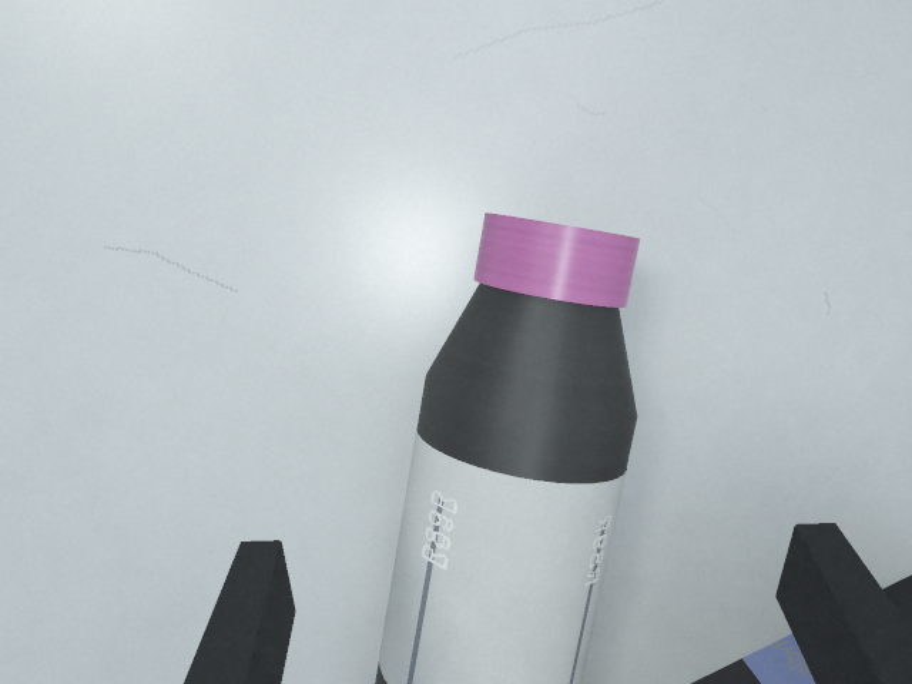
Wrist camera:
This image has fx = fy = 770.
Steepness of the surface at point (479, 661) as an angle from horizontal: 13 deg
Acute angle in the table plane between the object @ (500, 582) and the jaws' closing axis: 79 deg
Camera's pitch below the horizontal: 79 deg
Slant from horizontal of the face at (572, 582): 29 deg
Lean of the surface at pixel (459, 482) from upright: 52 deg
